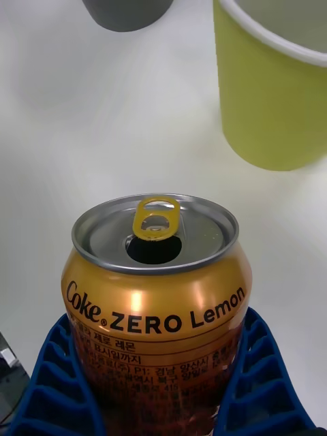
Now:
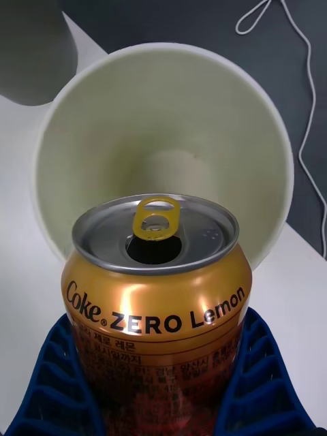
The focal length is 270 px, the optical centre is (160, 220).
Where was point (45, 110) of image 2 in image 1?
[139, 39]
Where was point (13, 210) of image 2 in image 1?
[95, 137]
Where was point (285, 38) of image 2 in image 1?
out of view
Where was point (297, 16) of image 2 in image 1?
out of view
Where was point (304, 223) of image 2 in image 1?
out of view
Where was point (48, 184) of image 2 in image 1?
out of view
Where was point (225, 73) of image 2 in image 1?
out of view
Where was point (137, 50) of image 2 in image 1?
out of view
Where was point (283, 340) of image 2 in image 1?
out of view
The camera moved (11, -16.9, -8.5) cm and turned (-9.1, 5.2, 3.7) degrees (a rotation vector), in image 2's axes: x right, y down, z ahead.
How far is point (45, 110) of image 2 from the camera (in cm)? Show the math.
Same point in image 1: (139, 39)
Lens distortion: small
With the camera's turn undone = (139, 39) rotated by (9.1, -5.2, -3.7) degrees = (94, -32)
Shift in y = -32 - 110 = -142 px
Pixels from centre = -32 - 220 = -252 px
Depth = (focal length × move down - pixels from centre × move ahead) / shift = (270 × (-16.9) - (-252) × (-8.5)) / (-142) = (-4563 - 2142) / (-142) = -6705 / (-142) = 47.2 cm
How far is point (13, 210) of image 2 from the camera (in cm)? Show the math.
Same point in image 1: (95, 137)
Lens distortion: small
With the camera's turn undone = (95, 137) rotated by (9.1, -5.2, -3.7) degrees = (56, 90)
Shift in y = 90 - 210 = -120 px
Pixels from centre = 90 - 220 = -130 px
Depth = (focal length × move down - pixels from centre × move ahead) / shift = (270 × (-16.9) - (-130) × (-8.5)) / (-120) = (-4563 - 1105) / (-120) = -5668 / (-120) = 47.2 cm
